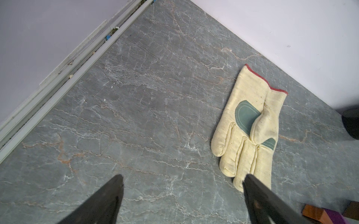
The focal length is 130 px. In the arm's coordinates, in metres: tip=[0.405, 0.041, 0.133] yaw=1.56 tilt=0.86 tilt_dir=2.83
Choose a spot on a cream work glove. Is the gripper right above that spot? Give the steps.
Cream work glove: pixel (250, 125)
Where the gripper would land: (157, 169)
Offset right in the image: about 0.189 m
Offset up in the image: about 0.075 m
Image right, in the arm's axes = (cos(yaw), sin(yaw)) = (cos(1.56), sin(1.56)) = (0.011, 1.000)
Image up, in the arm's axes = (-sin(yaw), cos(yaw)) = (-1.000, 0.011)
Move = offset right * image right + offset up * image up = 0.189 * (0.011, 1.000) + 0.075 * (-1.000, 0.011) = (-0.073, 0.190) m
New position = tip + move = (0.405, 0.041) + (-0.073, 0.190) = (0.332, 0.231) m
Length of the move = sqrt((-0.073)^2 + 0.190^2) = 0.204 m
Lined up (within 0.02 m)? 0.204 >= 0.02, so no
